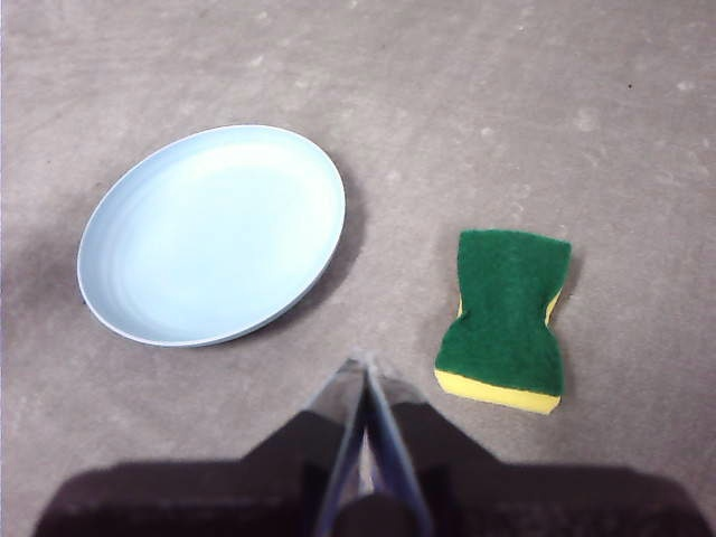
Let me check the distance from the plate at (214, 233) to the sponge at (505, 319).
Answer:
Approximately 22.8 cm.
How far away from the viewer does the plate at (214, 233) sit?
Answer:
Approximately 38.9 cm.
Is the point at (72, 206) more remote from the camera than the point at (225, 388)?
Answer:
Yep.
Checking: how far is the sponge at (505, 319) from my camera right now?
Answer:
Approximately 28.4 cm.
Has the point at (167, 191) got more than 20 cm of space between it and the camera?
Answer:
Yep.
Quick one: depth of the point at (123, 100)?
Answer:
Approximately 51.2 cm.
Report the point-to-point distance between the point at (156, 190) and the point at (225, 388).
Answer:
Approximately 18.5 cm.
